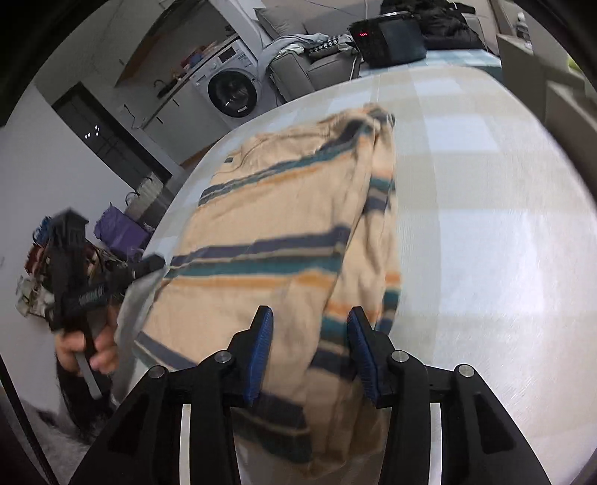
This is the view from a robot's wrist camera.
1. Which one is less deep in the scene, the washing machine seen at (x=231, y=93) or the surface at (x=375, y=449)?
the surface at (x=375, y=449)
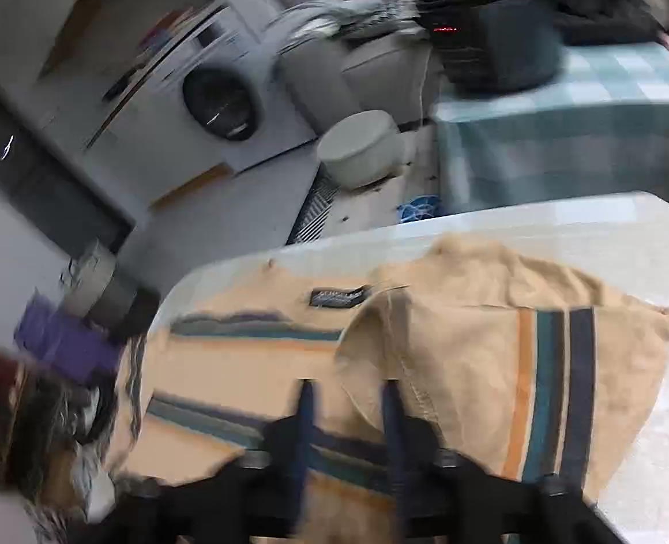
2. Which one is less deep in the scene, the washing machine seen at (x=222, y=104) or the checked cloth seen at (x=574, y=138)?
the checked cloth
